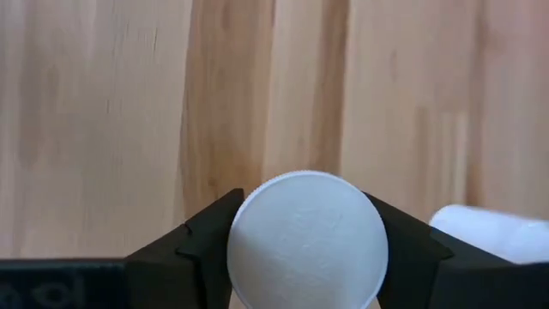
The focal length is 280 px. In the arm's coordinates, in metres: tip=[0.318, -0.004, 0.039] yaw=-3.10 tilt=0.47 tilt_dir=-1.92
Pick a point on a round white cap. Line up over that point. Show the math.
Round white cap: pixel (307, 251)
Where the gripper would land: (301, 205)
Gap right in the image ≈ -0.006 m (measured parallel to the ground, though from here the point appears right of the landing spot)
Gap up in the image ≈ -0.011 m
Image right, in the arm's axes = (cos(yaw), sin(yaw)) = (cos(-3.10), sin(-3.10)) = (-0.999, -0.042)
Image up, in the arm's axes = (-sin(yaw), cos(yaw)) = (0.042, -0.999)
Move = gap right × image right + gap up × image up = -0.006 × (-0.999, -0.042) + (-0.011) × (0.042, -0.999) = (0.006, 0.011) m
Goal = tip + move = (0.318, -0.004) + (0.006, 0.011) = (0.324, 0.007) m
Distance to move = √(0.006² + 0.011²) = 0.013 m
Already lined up (within 0.02 m)? 0.013 < 0.02, so yes
